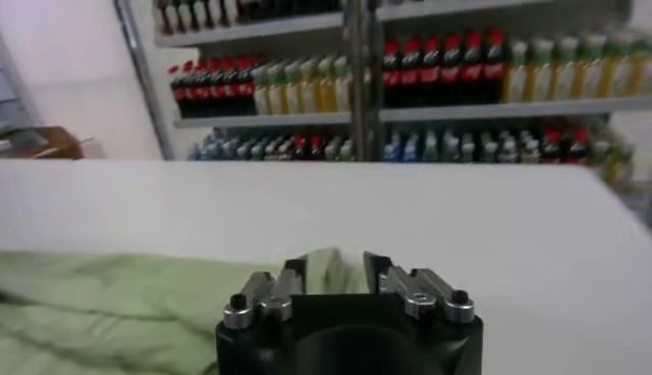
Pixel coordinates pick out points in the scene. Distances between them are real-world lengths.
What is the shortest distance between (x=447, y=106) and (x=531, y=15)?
1.716ft

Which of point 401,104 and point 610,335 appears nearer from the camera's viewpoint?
point 610,335

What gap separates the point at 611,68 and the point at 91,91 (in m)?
2.999

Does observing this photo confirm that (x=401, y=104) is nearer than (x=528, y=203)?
No

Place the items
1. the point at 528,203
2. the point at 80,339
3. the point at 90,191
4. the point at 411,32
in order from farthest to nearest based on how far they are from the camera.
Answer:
the point at 411,32
the point at 90,191
the point at 528,203
the point at 80,339

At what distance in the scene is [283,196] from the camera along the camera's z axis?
0.581 m

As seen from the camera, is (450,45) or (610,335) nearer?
(610,335)

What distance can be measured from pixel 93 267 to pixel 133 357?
0.196 m

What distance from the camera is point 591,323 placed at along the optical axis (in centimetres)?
29.5

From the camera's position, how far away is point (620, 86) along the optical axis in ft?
3.474

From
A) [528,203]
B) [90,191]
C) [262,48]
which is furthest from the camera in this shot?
[262,48]

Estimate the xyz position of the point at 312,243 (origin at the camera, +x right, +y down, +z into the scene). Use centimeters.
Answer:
(-2.3, 6.8, 44.8)

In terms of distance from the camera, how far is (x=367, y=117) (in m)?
1.253

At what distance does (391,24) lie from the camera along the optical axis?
142.5cm

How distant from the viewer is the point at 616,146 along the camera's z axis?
1133 mm

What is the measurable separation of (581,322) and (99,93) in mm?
2981

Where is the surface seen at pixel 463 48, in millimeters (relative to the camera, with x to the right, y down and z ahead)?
(475, -510, 1197)

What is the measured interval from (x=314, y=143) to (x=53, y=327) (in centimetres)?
118.7

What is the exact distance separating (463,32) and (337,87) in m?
0.581

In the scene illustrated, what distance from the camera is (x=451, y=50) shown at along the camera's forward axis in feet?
3.876

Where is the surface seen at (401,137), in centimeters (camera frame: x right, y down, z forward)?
(32.1, -24.2, 150.3)

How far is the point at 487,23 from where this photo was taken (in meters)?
1.360

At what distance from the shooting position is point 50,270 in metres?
0.449
